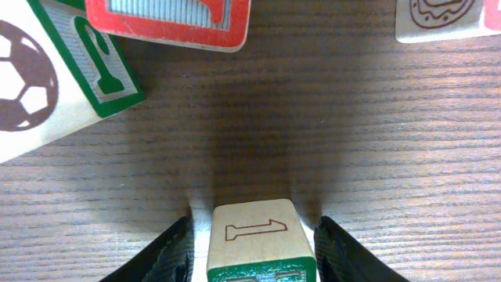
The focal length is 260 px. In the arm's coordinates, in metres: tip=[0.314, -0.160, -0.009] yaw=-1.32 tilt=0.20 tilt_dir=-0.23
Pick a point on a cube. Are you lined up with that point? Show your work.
Cube: at (260, 250)
Where the gripper would land: (249, 227)
Error right in the picture ≈ 0.001 m
Error up in the picture ≈ 0.011 m (measured in the arm's xy plane; from this camera angle, the point appears below the landing spot)
Picture right, in the arm's axes = (cos(yaw), sin(yaw)) = (cos(-1.32), sin(-1.32)) = (0.248, -0.969)
Picture up, in the arm's axes = (-sin(yaw), cos(yaw)) = (0.969, 0.248)
Move = error right × picture right + error up × picture up = 0.001 × (0.248, -0.969) + 0.011 × (0.969, 0.248) = (0.011, 0.002) m
New position = tip + move = (0.314, -0.160) + (0.011, 0.002) = (0.325, -0.158) m
Length of the move = √(0.011² + 0.002²) = 0.011 m
Lined up (within 0.02 m)? 0.011 < 0.02, so yes
